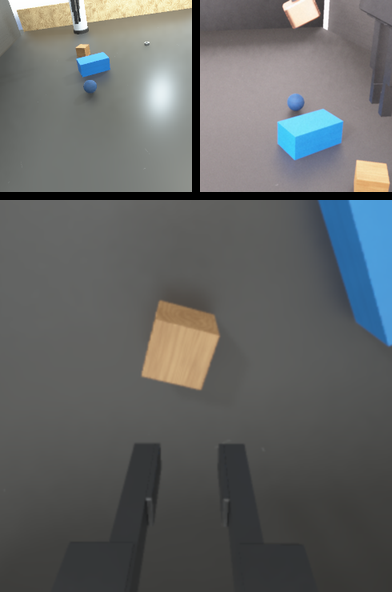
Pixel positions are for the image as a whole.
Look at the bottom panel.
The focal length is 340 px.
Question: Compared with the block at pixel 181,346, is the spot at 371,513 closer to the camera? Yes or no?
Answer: No

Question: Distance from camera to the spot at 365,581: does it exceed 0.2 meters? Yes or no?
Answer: Yes

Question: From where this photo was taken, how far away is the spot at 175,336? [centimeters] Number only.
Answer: 21.4

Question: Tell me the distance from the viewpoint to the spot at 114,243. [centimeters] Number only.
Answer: 22.0

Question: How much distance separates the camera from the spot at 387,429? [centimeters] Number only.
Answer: 31.6

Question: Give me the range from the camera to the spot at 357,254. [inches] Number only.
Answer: 7.7

